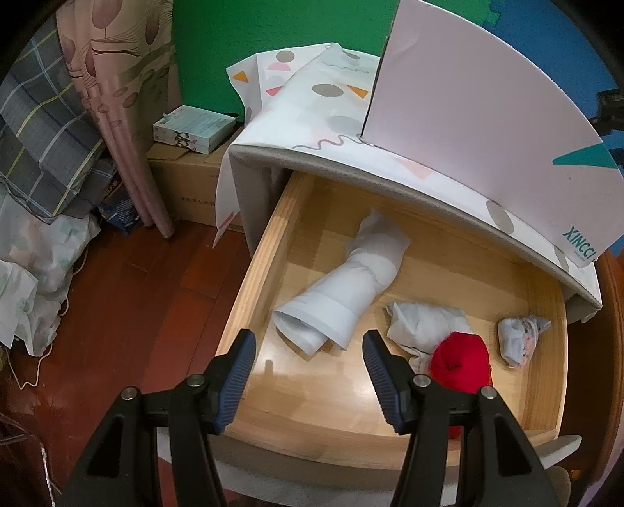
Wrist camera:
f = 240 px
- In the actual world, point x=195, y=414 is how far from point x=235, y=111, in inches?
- 24.1 in.
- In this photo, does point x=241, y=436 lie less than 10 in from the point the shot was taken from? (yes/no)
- Yes.
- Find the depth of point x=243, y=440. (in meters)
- 0.115 m.
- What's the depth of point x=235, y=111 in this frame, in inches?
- 18.6 in.
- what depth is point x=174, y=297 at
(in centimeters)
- 52.2 cm.
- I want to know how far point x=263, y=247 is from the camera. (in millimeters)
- 175 mm.
